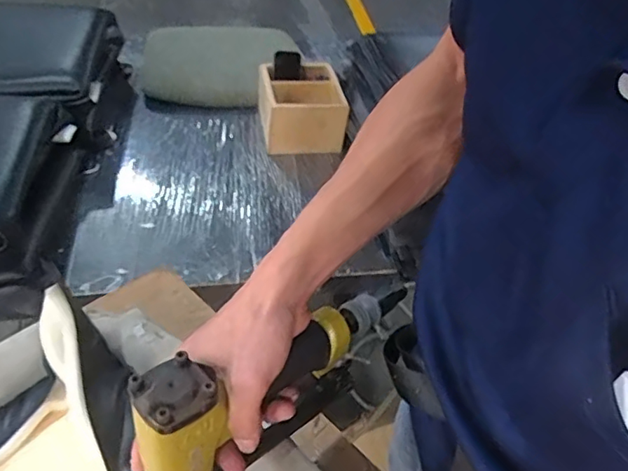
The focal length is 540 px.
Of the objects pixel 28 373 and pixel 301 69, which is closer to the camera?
pixel 28 373

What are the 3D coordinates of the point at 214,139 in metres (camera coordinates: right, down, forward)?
(-0.256, -0.247, 1.393)

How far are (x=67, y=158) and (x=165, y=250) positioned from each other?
31.4 cm

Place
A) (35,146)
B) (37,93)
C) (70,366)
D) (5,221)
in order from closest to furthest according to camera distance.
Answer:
(70,366) → (5,221) → (35,146) → (37,93)

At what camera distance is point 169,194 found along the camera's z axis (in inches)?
48.57

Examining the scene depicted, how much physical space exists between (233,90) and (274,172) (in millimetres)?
412

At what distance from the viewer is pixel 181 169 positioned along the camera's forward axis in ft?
4.25

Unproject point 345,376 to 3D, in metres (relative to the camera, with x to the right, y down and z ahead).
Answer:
(0.028, 0.124, 0.481)

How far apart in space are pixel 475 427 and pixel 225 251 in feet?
2.73

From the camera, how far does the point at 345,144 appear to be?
4.573 ft

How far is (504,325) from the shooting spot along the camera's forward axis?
0.951 ft

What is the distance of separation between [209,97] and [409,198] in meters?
1.27

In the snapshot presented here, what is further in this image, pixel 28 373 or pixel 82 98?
pixel 82 98

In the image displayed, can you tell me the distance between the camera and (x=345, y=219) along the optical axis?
15.48 inches

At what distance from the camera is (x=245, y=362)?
35.0cm

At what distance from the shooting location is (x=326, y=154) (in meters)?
1.39

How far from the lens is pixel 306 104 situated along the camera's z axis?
132.5cm

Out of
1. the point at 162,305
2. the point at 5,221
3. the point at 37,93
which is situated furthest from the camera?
the point at 37,93

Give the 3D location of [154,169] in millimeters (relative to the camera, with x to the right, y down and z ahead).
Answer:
(-375, -154, 1278)

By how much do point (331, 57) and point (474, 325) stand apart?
1569 millimetres

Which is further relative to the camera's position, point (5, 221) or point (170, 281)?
point (5, 221)

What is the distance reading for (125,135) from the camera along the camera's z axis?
1.37m

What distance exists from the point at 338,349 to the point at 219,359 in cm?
10.7
